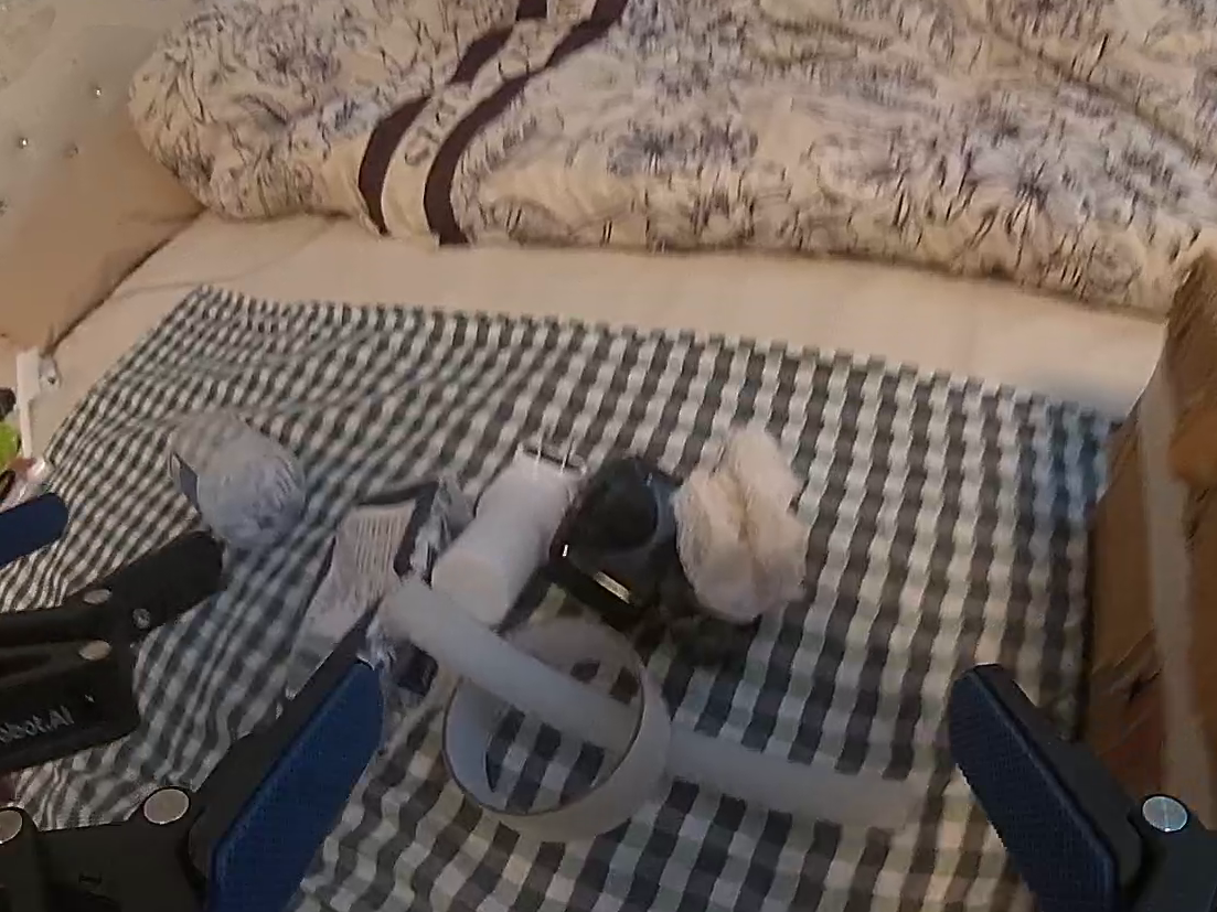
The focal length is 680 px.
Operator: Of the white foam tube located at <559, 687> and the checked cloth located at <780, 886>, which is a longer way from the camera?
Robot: The white foam tube is more distant.
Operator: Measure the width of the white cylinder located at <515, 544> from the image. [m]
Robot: I'd estimate 0.035 meters.
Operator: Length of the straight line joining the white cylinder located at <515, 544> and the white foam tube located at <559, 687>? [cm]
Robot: Around 6.0 centimeters.
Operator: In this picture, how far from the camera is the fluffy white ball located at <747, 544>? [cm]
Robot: About 25.1 centimeters.
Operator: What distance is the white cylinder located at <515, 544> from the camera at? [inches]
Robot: It's roughly 10.5 inches from the lens.
